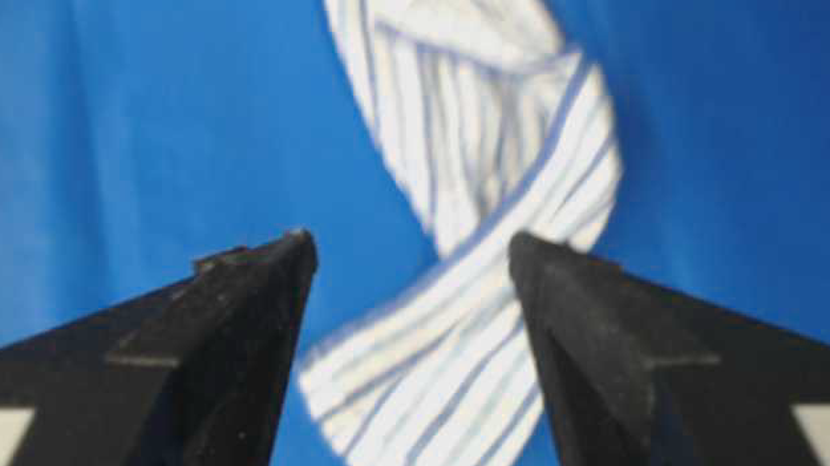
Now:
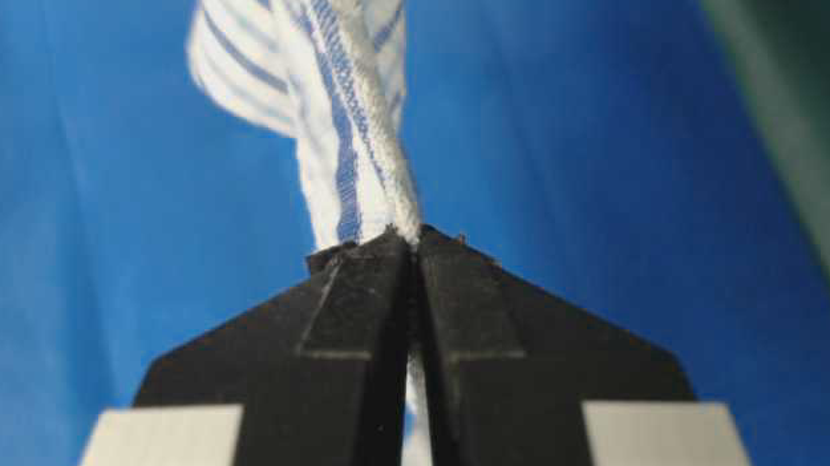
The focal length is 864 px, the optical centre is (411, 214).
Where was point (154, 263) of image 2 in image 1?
[178, 112]
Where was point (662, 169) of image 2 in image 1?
[761, 51]
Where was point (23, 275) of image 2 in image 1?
[37, 113]
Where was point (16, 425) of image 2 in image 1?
[20, 272]
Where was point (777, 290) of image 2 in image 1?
out of view
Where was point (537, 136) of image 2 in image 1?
[618, 3]
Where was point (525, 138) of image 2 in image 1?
[604, 5]
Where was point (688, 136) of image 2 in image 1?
[796, 15]
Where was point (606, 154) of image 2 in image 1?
[697, 30]
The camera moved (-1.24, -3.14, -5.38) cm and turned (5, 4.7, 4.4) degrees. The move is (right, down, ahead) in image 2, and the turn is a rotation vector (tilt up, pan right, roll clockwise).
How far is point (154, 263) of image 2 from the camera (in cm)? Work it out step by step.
In image 1: (178, 112)
Lens distortion: small
Without the rotation = (178, 112) rotated by (-5, -4.7, -4.4) degrees = (97, 207)
Disparity in x = 97 − 154 = -57 px
Pixels from centre = 97 − 411 = -314 px
Depth = (focal length × move right − pixels from centre × move ahead) ÷ disparity = (864 × (-1.24) − (-314) × (-5.38)) ÷ (-57) = (-1071.36 − 1689.32) ÷ (-57) = -2760.68 ÷ (-57) = 48.4 cm
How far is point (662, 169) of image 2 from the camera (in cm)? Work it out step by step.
In image 1: (761, 51)
Lens distortion: small
Without the rotation = (761, 51) rotated by (-5, -4.7, -4.4) degrees = (667, 109)
Disparity in y = 109 − 169 = -60 px
Pixels from centre = 109 − 214 = -105 px
Depth = (focal length × move down − pixels from centre × move ahead) ÷ disparity = (864 × (-3.14) − (-105) × (-5.38)) ÷ (-60) = (-2712.96 − 564.9) ÷ (-60) = -3277.86 ÷ (-60) = 54.6 cm
